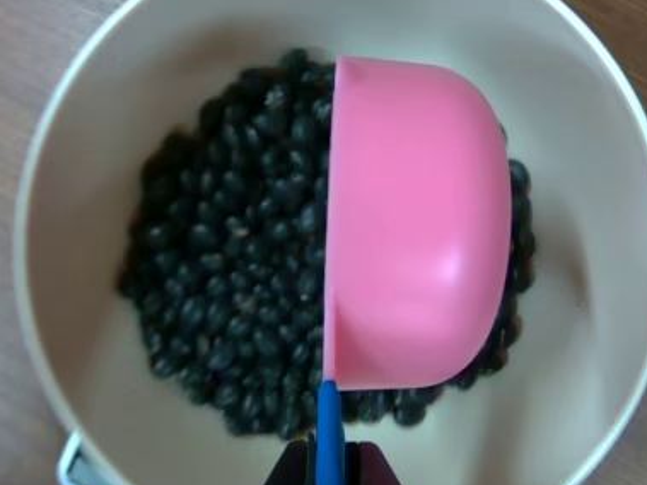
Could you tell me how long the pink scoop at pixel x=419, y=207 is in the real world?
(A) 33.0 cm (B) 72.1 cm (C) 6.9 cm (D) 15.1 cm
C
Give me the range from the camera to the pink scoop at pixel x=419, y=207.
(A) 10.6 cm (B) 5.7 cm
A
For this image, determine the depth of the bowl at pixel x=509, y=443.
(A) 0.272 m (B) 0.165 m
B
